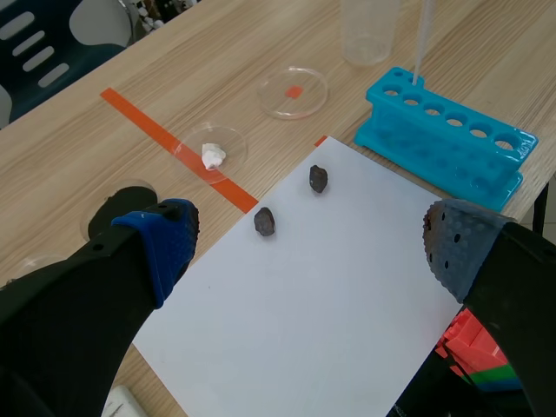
Question: What's the depth of the bright blue plastic tube rack in this frame in cm?
Answer: 32.2

Question: how long is the bright blue plastic tube rack actually, not in the image
[cm]
Answer: 16.7

Question: Estimate, in the real 3D scene, the distance from the white paper sheet seen at [330, 313] to the bright blue plastic tube rack seen at [452, 143]. [cm]
Answer: 19.6

Question: teleop here, will the bright blue plastic tube rack fit between the pads at 20 centimeters open? Answer yes or no.
Answer: Yes.

